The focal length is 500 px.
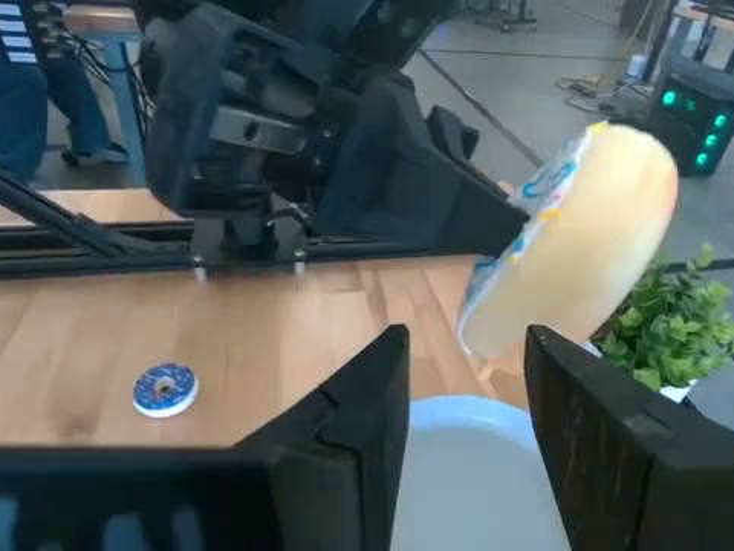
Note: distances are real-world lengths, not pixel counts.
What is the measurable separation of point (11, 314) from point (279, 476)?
0.556 metres

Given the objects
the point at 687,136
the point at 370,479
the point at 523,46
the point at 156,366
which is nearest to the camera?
the point at 370,479

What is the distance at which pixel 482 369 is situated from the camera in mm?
461

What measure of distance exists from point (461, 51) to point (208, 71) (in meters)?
5.016

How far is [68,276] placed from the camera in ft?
1.778

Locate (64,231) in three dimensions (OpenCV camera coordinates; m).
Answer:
(-0.296, -0.043, 0.516)

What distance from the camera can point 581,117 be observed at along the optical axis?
3.651 meters

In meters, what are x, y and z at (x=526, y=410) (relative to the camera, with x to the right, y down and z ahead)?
(0.141, 0.119, 0.422)

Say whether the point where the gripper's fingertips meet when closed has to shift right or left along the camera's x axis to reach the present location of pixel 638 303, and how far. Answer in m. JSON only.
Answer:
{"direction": "right", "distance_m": 0.182}

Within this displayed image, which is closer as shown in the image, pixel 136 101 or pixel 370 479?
pixel 370 479

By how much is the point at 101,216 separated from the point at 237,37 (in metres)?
0.567

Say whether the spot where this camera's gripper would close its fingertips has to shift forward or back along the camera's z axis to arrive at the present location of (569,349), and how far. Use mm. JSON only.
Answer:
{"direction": "back", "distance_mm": 21}

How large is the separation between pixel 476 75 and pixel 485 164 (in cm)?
164.0

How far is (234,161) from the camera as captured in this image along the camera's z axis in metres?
0.150

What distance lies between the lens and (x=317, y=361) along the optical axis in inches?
18.21

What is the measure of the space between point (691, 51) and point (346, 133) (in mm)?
4143

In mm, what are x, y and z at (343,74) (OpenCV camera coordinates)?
(-8, -69, 171)

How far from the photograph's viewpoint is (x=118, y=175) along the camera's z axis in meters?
2.290

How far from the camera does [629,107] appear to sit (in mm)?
3771

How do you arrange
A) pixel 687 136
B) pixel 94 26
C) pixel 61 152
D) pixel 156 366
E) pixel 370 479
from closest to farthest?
pixel 370 479
pixel 156 366
pixel 94 26
pixel 61 152
pixel 687 136

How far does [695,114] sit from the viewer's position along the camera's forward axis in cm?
292.7

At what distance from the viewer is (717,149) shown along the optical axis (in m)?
2.966

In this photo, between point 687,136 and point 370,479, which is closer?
point 370,479

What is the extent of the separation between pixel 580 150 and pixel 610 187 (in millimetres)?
16

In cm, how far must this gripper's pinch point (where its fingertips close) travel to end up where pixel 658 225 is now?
9.0

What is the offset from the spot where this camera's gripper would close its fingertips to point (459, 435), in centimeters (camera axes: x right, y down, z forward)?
(5.5, 11.1, 29.0)

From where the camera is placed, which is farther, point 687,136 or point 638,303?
point 687,136
